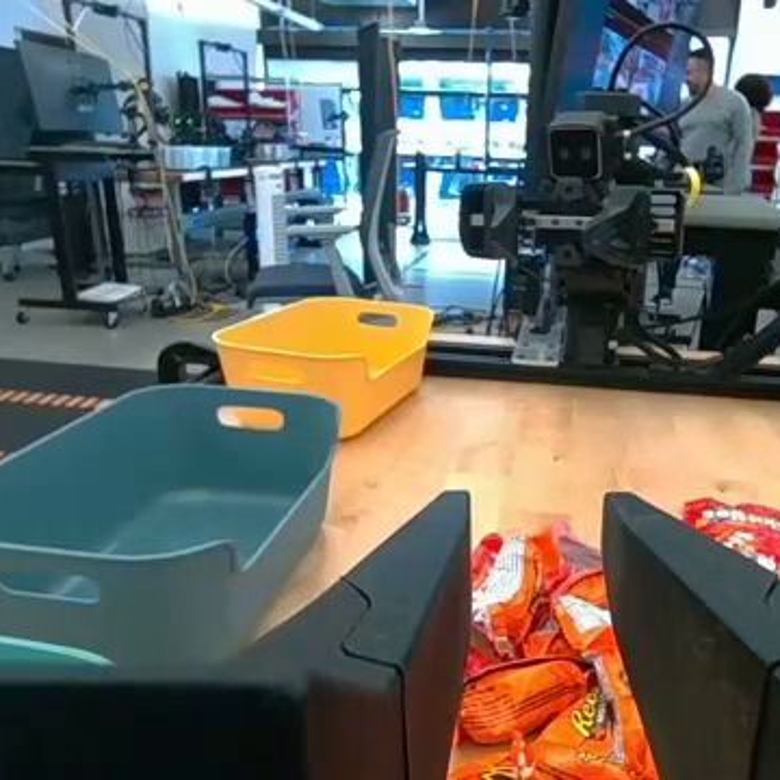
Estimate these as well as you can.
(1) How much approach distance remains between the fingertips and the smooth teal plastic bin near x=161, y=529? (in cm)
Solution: About 29.1 centimetres
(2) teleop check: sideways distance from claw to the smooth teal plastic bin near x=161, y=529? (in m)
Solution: 0.218 metres to the left
